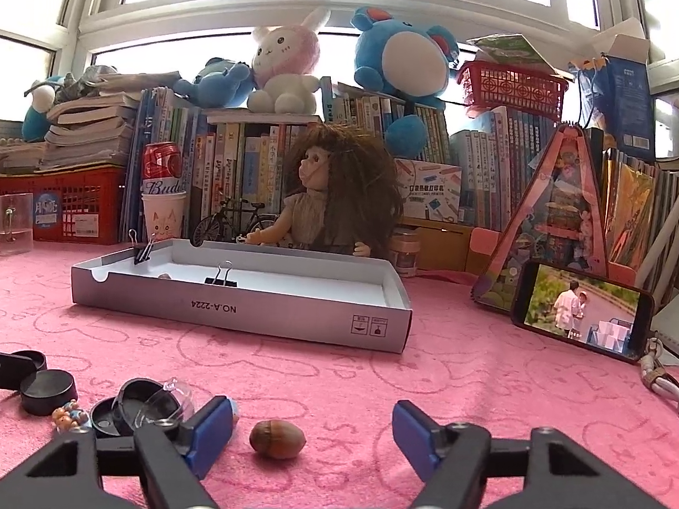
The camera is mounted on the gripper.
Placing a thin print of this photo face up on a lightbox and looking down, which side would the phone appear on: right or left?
Right.
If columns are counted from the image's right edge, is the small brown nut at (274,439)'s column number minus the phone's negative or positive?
Positive.
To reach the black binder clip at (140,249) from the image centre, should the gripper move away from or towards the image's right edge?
Away from.
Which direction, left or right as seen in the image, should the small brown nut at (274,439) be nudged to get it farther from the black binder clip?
Right.
